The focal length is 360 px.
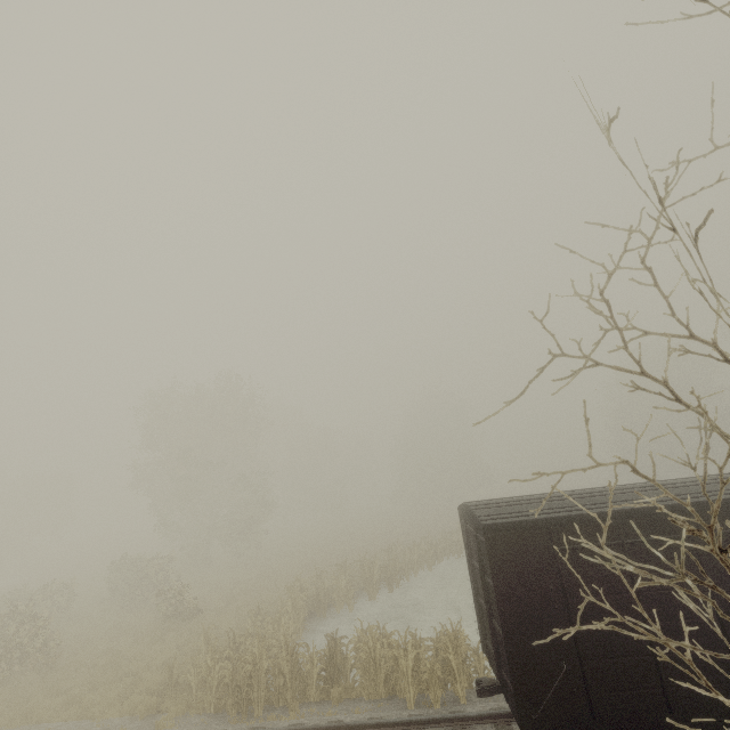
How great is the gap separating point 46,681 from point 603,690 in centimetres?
1927

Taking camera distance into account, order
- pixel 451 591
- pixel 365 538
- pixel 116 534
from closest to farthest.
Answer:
pixel 451 591
pixel 365 538
pixel 116 534

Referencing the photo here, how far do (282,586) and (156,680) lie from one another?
10.8m

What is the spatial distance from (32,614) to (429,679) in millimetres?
17134

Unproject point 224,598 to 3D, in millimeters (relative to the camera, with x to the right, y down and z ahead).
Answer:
(-8346, 13820, 21625)

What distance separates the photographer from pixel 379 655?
10906mm

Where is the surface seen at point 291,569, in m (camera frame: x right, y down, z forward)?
(-5.52, 15.36, 27.39)

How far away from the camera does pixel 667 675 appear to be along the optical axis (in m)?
6.64

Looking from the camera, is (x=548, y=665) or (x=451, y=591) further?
(x=451, y=591)

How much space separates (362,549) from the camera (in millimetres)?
31328

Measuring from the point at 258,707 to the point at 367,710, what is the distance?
3151 millimetres

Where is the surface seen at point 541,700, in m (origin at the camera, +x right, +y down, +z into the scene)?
(3.24, 6.18, 6.71)

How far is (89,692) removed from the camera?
1347 cm

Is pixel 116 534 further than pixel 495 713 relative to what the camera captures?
Yes

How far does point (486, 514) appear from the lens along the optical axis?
8000mm

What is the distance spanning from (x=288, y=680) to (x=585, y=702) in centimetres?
818

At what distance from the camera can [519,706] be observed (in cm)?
672

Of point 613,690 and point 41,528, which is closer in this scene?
point 613,690

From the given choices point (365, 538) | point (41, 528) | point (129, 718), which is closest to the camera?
point (129, 718)

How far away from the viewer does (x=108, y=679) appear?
44.7ft

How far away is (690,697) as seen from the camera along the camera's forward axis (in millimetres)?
6531
